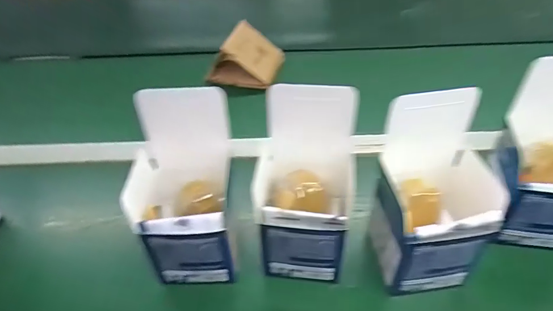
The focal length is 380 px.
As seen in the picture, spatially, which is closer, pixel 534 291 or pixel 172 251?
pixel 172 251

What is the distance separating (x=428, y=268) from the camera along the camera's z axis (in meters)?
0.356

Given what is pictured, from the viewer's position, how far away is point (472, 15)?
859mm

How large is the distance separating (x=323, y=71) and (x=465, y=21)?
41.3 centimetres

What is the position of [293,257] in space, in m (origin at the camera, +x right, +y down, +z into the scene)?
(0.017, 0.101, 0.378)

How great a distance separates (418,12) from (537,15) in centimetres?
26.2

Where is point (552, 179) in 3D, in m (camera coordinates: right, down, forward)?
(0.292, 0.025, 0.405)

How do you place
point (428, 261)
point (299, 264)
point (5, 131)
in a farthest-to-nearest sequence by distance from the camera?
1. point (5, 131)
2. point (299, 264)
3. point (428, 261)

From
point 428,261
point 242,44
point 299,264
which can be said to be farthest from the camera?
point 242,44

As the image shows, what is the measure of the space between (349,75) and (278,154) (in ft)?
1.154

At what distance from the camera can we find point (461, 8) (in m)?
0.862

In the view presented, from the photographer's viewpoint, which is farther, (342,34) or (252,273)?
(342,34)

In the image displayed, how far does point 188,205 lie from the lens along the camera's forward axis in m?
0.371

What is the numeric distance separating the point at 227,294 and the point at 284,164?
15.2cm

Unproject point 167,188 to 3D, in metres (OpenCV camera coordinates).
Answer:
(-0.116, 0.035, 0.407)

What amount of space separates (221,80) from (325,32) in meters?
0.448

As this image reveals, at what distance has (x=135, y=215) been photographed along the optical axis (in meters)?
0.346

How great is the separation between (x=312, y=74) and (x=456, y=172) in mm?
369

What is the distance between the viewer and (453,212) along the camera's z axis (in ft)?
1.309

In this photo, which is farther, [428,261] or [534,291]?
[534,291]

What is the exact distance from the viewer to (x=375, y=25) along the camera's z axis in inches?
37.26

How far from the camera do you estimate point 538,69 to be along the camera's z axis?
36.8cm

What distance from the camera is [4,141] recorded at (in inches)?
34.29
